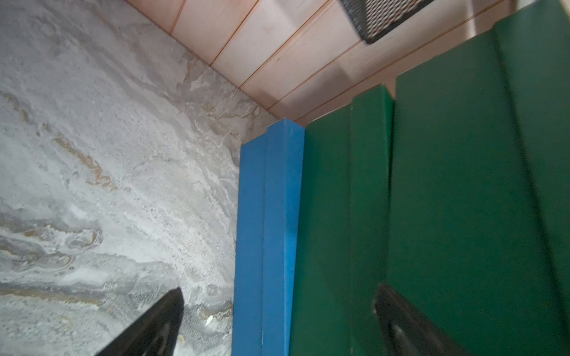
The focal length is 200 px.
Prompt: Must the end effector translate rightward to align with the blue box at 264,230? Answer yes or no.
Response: No

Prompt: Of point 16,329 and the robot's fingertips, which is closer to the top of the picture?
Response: The robot's fingertips

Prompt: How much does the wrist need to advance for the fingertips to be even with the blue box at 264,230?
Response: 0.158 m

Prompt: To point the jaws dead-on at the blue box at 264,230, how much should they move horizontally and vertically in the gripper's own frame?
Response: Left: 0.021 m, down: 0.095 m

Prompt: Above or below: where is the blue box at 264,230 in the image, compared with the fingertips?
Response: Above

